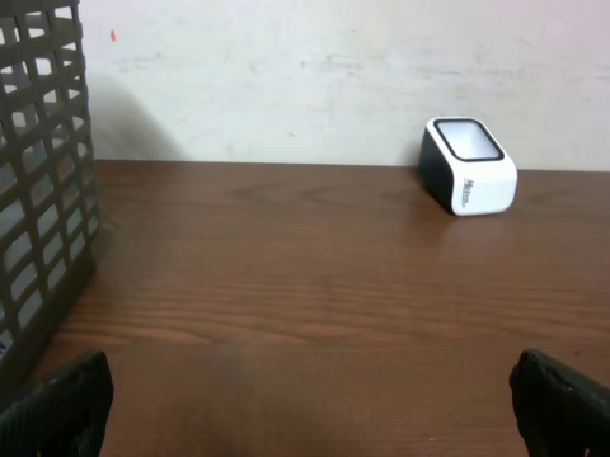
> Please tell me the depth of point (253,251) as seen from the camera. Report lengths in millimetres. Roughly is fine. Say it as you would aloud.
four hundred fifteen millimetres
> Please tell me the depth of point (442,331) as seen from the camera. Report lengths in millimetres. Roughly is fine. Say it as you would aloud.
three hundred thirty-five millimetres
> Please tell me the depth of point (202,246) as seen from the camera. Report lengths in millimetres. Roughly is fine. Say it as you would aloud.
four hundred twenty millimetres
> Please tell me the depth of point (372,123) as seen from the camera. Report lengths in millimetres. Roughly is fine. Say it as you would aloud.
five hundred seventy-nine millimetres
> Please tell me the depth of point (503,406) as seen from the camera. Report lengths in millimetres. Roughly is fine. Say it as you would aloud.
two hundred seventy-eight millimetres
